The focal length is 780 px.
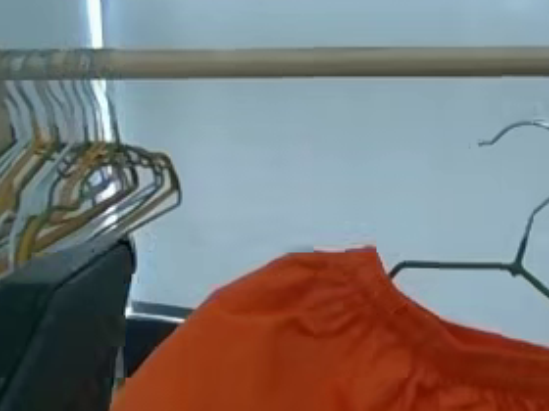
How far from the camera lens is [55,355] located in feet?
0.249

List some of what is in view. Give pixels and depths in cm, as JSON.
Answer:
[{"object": "wooden rack", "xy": [432, 61], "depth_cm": 76.0}]

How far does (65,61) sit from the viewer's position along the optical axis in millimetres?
802

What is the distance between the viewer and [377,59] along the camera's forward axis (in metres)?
0.771

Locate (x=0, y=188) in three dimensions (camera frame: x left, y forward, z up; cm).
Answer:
(26.6, 77.0, 1.6)

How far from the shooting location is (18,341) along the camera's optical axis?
0.073m

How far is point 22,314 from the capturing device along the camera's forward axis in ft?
0.252

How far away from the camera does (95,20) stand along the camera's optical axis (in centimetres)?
128.3

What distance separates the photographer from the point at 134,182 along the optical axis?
87.1 cm

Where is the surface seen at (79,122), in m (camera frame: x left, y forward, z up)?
(0.204, 0.828, 0.087)

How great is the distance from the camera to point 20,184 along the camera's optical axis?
2.559 ft
